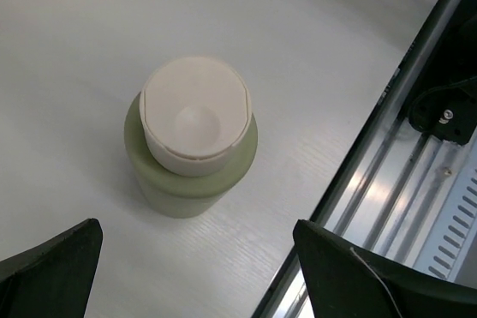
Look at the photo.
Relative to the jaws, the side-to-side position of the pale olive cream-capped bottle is 0.4 cm left.
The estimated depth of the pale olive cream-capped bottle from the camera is 13.7 cm.
